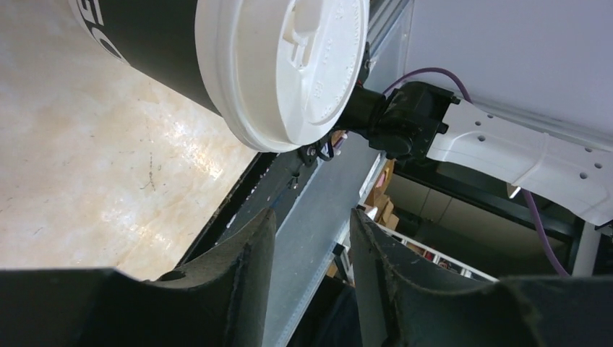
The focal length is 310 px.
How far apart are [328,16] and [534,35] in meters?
0.609

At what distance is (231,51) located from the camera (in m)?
0.087

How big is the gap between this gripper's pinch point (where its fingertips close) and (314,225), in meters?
0.451

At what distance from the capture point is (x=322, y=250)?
28.37 inches

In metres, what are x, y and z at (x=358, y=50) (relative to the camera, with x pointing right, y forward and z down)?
(0.021, 0.142, -0.056)

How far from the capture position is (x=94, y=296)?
0.103 ft

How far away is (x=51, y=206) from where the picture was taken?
170 millimetres

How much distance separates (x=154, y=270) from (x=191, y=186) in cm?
7.9

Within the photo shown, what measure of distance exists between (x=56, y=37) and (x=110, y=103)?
4.1 centimetres

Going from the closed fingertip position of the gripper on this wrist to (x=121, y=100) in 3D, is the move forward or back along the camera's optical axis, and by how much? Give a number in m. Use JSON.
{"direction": "forward", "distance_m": 0.032}

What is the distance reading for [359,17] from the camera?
5.16 inches

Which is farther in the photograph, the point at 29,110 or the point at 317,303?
the point at 317,303

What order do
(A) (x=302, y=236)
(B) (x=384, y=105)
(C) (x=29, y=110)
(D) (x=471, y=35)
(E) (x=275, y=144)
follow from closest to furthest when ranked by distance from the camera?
(E) (x=275, y=144), (C) (x=29, y=110), (B) (x=384, y=105), (A) (x=302, y=236), (D) (x=471, y=35)

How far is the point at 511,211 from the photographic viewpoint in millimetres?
3873

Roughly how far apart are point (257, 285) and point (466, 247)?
469.8cm

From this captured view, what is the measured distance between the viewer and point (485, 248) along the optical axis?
13.694ft

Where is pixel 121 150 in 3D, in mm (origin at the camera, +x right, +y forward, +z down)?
(-119, 194, -14)

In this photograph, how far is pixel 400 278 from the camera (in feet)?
0.219

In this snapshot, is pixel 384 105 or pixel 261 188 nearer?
pixel 261 188

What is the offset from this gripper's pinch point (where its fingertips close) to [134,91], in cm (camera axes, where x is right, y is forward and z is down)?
(-10.6, 3.7, -6.9)

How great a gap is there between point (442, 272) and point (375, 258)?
1.9cm

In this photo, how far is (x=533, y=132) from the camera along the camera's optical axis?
344 millimetres

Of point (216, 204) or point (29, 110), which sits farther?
point (216, 204)

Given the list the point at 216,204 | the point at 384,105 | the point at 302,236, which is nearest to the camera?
the point at 216,204

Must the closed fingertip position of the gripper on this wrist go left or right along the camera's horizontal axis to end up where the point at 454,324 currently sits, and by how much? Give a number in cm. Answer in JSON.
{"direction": "right", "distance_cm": 2.0}

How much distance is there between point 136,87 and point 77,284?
0.185 meters

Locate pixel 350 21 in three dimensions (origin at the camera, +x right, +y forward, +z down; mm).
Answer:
(16, 125, -61)
